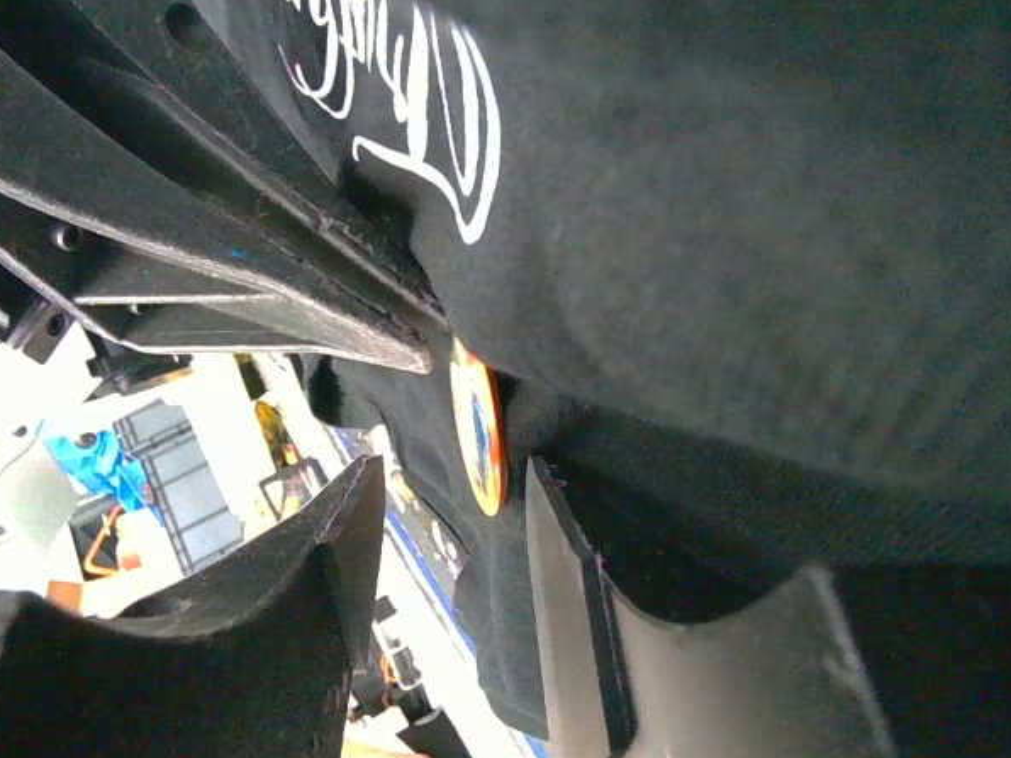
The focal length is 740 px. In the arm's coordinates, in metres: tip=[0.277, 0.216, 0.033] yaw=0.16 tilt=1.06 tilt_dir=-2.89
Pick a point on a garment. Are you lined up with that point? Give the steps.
Garment: pixel (779, 185)
Going straight down, the gripper lands at: (508, 438)
Error right in the picture ≈ 0.030 m
Error up in the picture ≈ 0.087 m
Picture right, in the arm's axes = (cos(yaw), sin(yaw)) = (cos(0.16), sin(0.16)) = (0.987, 0.159)
Picture up, in the arm's axes = (-sin(yaw), cos(yaw)) = (-0.159, 0.987)
Move = error right × picture right + error up × picture up = 0.030 × (0.987, 0.159) + 0.087 × (-0.159, 0.987) = (0.016, 0.091) m
Target = tip + move = (0.277, 0.216) + (0.016, 0.091) = (0.293, 0.307) m
Distance to move = √(0.016² + 0.091²) = 0.092 m
Lined up (within 0.02 m)? 0.092 ≥ 0.02, so no
